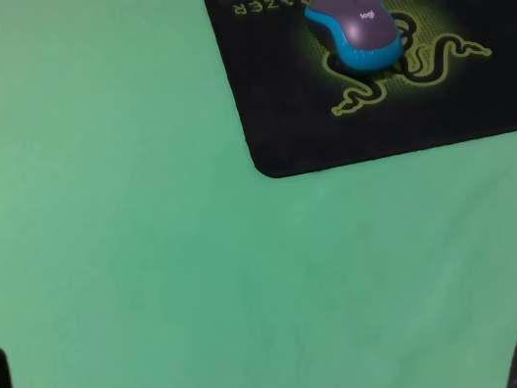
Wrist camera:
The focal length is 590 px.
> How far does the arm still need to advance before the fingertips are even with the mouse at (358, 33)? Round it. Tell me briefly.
About 16in along the axis.
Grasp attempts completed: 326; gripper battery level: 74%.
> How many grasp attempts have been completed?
A total of 326 grasp attempts have been completed.
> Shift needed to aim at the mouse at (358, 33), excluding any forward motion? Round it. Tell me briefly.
Move 4in to the right and 2in up to align with the mouse at (358, 33).
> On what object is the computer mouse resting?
The computer mouse is resting on a mouse pad.
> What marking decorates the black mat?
The black mat bears a yellow-green emblem of intertwined snakes.
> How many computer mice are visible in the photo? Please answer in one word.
One
